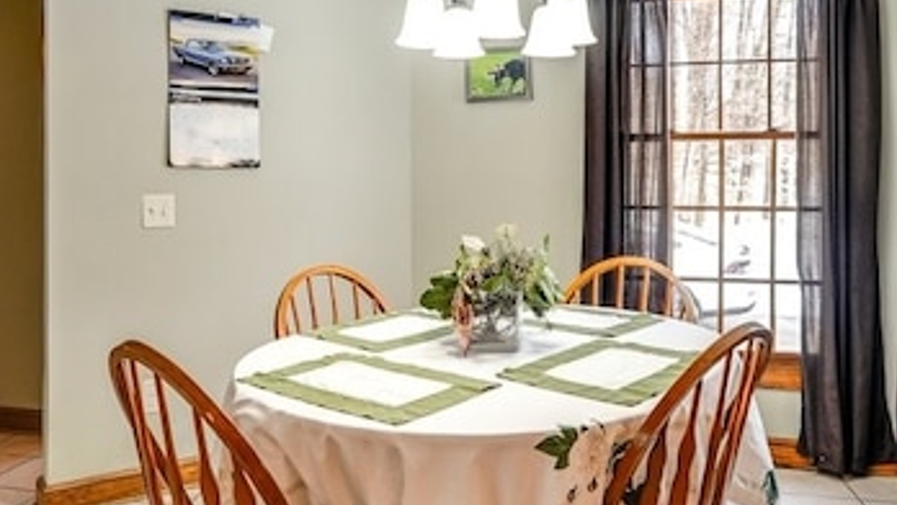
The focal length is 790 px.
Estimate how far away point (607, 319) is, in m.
2.472
